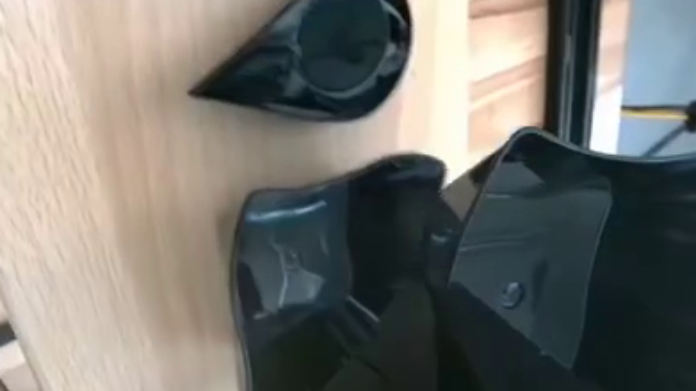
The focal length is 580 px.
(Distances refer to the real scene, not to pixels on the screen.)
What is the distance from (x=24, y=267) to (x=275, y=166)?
79 millimetres

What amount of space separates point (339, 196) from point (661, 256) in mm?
105

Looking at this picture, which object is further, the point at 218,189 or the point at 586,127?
the point at 586,127

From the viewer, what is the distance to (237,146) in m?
0.185

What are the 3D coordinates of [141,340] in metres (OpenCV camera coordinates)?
(-0.064, 0.045, 0.181)

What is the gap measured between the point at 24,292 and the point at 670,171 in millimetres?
166

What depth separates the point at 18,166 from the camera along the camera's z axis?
14.7 cm

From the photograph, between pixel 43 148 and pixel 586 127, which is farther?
pixel 586 127

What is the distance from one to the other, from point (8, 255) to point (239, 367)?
8.0 centimetres

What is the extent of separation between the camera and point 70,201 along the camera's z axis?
157 millimetres

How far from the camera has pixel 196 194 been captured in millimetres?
180

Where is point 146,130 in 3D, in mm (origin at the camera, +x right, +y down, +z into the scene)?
(-56, -18, 165)

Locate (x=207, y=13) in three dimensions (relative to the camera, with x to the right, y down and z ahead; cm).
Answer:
(-4.0, -5.2, 16.7)

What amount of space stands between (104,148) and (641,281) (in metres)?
0.145

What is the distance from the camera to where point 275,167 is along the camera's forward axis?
19.7cm

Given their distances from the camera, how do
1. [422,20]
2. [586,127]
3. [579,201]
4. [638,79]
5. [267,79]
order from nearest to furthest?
[579,201], [267,79], [422,20], [586,127], [638,79]

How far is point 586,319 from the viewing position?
0.150m

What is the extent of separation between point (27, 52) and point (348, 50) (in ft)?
0.303

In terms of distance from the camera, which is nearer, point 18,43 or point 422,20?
point 18,43

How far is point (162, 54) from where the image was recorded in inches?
6.38

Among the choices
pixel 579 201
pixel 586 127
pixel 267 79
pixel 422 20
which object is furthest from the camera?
pixel 586 127

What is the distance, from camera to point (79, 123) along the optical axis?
15.3 cm

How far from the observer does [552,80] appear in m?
0.567
